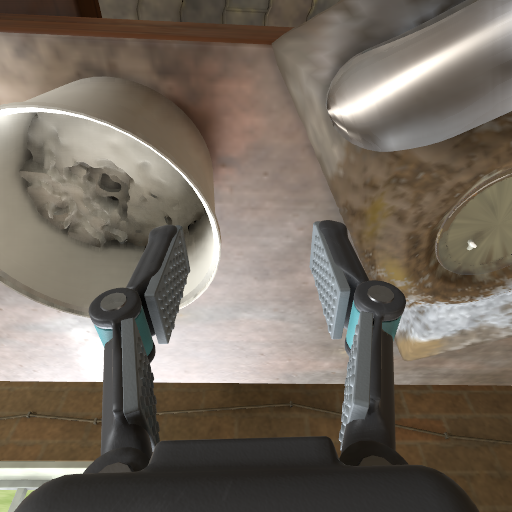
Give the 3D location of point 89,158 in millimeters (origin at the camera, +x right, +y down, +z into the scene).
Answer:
(-117, -69, 233)

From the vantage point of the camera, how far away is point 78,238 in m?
0.266

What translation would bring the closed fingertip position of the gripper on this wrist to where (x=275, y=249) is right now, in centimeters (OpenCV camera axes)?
(2.2, -0.9, 18.3)

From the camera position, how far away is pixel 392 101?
0.218m

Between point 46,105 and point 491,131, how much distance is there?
268 millimetres

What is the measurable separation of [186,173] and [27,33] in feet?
0.467

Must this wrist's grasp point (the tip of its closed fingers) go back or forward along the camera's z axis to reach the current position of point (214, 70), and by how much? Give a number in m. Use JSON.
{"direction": "forward", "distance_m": 0.076}

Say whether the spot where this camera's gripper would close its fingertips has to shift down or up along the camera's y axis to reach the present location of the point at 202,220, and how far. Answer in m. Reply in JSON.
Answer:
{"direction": "up", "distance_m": 0.031}

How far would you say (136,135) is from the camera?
0.491 ft

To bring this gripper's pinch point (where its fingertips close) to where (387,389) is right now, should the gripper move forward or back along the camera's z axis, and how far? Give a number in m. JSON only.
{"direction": "back", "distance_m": 0.053}

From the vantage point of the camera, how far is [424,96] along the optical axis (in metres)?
0.215

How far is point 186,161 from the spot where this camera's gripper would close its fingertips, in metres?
0.078

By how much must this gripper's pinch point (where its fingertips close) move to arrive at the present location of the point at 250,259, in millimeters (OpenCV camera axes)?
(-3, 1, 192)

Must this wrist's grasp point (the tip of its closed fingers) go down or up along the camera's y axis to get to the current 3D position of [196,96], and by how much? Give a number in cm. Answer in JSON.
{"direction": "up", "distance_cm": 11.1}

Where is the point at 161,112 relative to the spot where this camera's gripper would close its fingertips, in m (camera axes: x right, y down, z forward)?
(-0.053, -0.088, 0.060)

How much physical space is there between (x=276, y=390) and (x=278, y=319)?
87.5cm

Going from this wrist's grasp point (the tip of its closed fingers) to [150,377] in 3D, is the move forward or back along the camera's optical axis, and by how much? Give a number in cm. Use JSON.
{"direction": "back", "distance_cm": 3.9}

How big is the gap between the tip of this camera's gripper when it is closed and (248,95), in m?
0.141

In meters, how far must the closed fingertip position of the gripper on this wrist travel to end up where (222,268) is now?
0.203

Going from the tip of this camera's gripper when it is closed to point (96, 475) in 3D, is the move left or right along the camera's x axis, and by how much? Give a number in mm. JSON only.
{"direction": "left", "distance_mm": 23}
